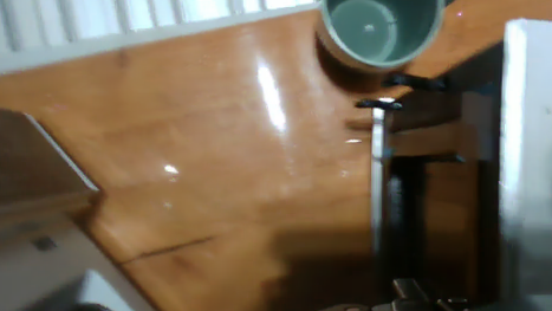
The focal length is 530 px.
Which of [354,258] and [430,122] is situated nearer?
[430,122]

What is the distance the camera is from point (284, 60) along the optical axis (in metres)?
0.454

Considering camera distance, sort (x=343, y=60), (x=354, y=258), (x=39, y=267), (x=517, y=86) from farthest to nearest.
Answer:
(x=354, y=258) → (x=343, y=60) → (x=39, y=267) → (x=517, y=86)

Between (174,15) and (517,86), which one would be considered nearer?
(517,86)

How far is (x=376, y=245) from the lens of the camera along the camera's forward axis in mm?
453

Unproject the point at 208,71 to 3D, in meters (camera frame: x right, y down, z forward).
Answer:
(-0.056, -0.070, 0.454)

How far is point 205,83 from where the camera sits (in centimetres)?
45.4

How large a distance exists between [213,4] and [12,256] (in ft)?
0.811

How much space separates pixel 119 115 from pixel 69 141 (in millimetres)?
46

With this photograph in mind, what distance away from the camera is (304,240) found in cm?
45.4

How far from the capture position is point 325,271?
1.488 ft

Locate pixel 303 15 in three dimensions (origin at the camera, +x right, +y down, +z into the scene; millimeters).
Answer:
(23, -118, 454)

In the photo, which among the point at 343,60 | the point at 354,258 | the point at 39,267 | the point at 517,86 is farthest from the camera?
the point at 354,258

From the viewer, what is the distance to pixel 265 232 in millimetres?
454

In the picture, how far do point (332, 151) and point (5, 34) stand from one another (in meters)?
0.281

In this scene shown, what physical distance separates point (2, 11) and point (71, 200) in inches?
7.10

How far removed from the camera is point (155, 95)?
45.4 centimetres

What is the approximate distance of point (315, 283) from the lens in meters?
0.454

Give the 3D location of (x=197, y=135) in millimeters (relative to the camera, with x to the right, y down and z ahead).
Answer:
(-65, -17, 454)

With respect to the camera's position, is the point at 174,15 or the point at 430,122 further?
the point at 174,15

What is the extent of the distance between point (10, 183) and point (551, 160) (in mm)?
281

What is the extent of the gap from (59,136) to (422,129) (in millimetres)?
301

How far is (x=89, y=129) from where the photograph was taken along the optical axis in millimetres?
455
